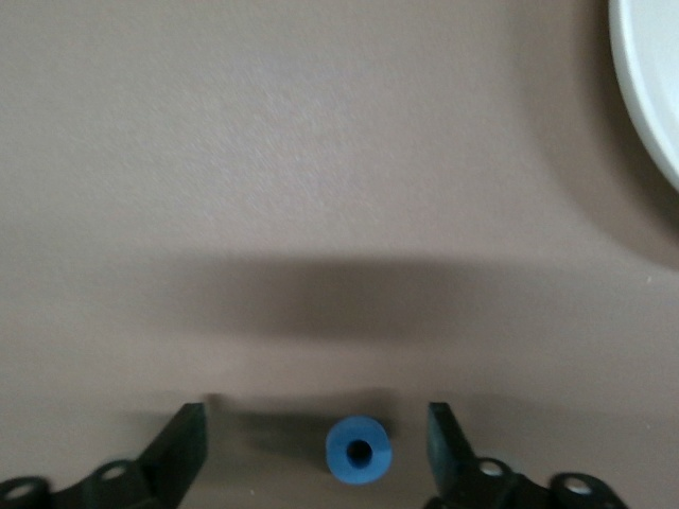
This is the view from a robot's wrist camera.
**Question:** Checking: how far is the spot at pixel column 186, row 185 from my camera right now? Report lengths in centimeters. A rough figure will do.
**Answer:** about 15 centimeters

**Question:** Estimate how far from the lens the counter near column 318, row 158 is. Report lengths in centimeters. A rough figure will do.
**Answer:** about 15 centimeters

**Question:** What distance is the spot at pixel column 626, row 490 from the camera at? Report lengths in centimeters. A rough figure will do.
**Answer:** about 17 centimeters

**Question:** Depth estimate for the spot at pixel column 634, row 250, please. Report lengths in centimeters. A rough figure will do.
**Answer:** about 16 centimeters

